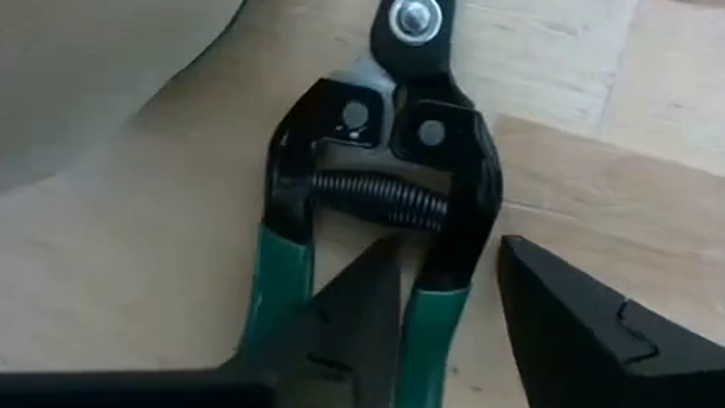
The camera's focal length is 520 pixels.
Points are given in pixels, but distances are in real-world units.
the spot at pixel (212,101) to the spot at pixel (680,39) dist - 10 cm
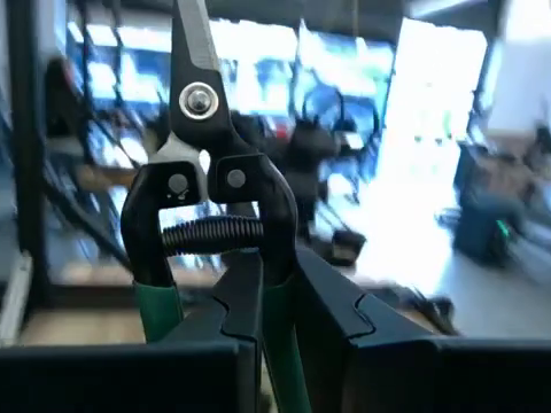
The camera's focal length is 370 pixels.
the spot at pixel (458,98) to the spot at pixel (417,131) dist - 56 cm
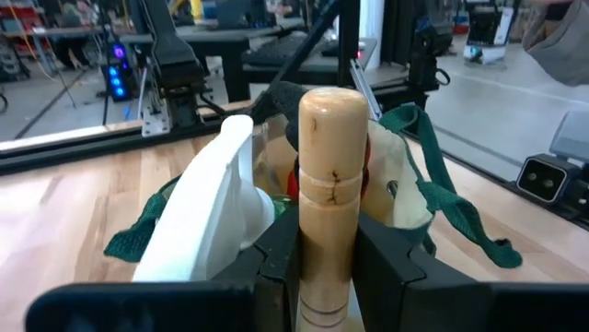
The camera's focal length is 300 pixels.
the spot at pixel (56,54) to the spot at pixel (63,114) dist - 178 cm
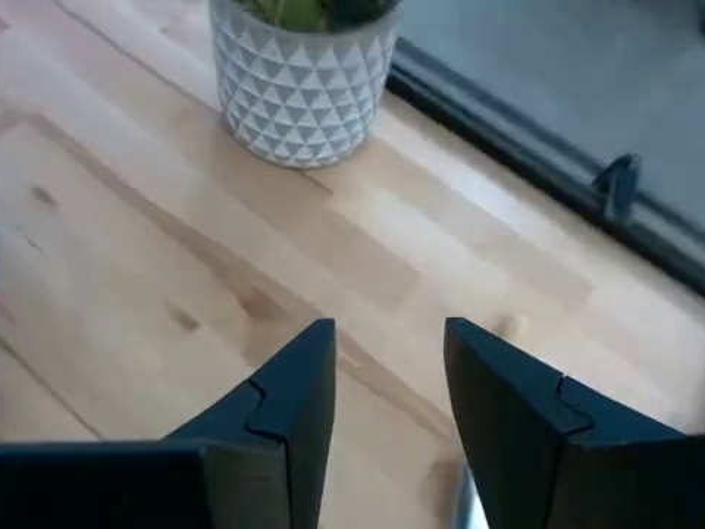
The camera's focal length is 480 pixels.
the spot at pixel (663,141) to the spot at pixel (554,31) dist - 56 cm
